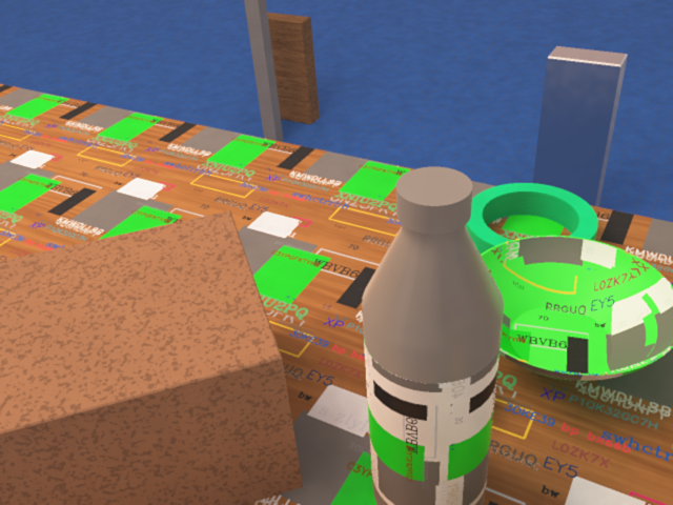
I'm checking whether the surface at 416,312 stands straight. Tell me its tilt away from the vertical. 25 deg
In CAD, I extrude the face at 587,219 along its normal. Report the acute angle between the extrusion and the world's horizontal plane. 90 deg
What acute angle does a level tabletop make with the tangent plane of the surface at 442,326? 65 deg
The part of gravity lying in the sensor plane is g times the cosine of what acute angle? 36 deg
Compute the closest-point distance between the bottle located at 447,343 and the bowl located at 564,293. 1.7 in
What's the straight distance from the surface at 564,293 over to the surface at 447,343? 9.4 in
